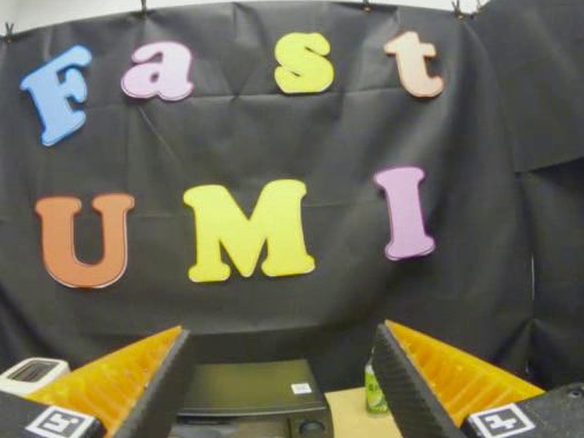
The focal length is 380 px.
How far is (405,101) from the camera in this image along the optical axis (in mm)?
1175

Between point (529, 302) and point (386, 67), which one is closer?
point (529, 302)

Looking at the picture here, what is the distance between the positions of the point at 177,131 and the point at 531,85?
1.171 m

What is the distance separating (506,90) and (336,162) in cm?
73.6

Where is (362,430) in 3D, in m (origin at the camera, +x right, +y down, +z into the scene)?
(0.141, 0.486, 0.630)

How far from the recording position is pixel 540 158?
3.288ft

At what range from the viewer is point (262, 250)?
3.382 ft

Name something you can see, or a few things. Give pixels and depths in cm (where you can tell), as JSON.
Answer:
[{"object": "small green bottle", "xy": [376, 393]}, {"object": "oven", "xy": [244, 430], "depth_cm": 46.9}]

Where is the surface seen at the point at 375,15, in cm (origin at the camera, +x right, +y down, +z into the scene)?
(34.2, -93.3, 128.4)

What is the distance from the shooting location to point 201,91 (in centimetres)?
110.7

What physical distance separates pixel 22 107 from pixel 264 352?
120.6cm

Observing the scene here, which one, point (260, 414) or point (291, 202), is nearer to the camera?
point (260, 414)

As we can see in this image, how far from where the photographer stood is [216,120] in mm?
1095

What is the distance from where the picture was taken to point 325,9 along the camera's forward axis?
124.9 centimetres

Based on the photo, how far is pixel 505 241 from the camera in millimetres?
1077

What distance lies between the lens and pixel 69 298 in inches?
36.10

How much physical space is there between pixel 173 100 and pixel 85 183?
40.1 cm

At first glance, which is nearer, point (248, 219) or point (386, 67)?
point (248, 219)
